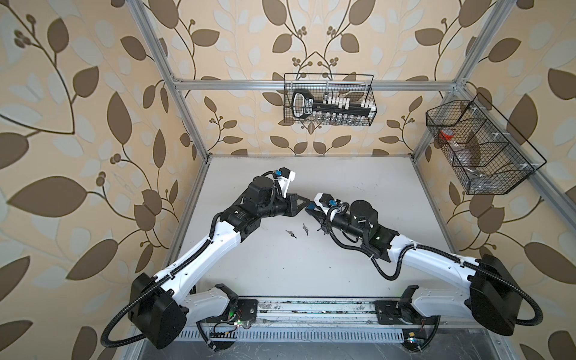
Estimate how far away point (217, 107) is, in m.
1.040
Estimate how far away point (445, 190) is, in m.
1.016
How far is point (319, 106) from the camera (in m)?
0.861
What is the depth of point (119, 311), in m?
0.369
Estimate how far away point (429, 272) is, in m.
0.508
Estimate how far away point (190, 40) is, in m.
0.827
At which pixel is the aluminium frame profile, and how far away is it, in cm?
(176, 86), 93.9 cm
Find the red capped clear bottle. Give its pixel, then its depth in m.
(447, 134), 0.894 m
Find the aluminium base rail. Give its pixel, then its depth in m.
(347, 319), 0.742 m
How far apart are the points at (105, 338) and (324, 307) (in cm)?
60.0
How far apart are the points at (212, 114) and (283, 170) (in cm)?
61.3
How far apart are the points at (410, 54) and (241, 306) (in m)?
1.113
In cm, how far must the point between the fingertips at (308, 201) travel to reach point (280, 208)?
12.7
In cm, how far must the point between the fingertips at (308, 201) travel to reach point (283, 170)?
13.8
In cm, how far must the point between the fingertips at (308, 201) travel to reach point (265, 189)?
20.6
